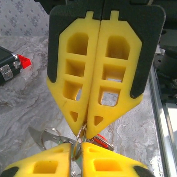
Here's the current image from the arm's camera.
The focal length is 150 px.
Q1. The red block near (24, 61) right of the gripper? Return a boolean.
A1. False

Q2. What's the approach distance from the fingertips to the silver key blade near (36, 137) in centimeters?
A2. The silver key blade near (36, 137): 17.1 cm.

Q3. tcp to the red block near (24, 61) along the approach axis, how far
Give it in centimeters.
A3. About 41.5 cm.

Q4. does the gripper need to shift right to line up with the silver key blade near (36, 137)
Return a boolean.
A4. False

